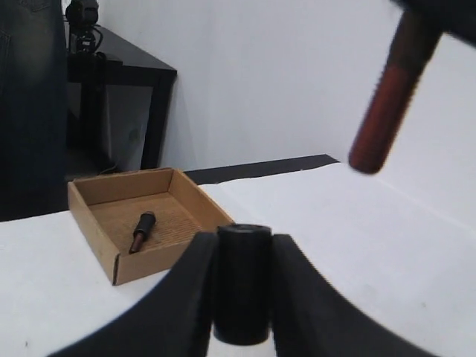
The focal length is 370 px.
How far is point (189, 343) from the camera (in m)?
0.064
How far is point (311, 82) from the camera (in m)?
0.931
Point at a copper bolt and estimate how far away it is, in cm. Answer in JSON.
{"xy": [417, 37], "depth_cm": 7.6}
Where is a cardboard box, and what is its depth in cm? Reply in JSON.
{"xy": [108, 204], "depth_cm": 50.0}
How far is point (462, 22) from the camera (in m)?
0.068
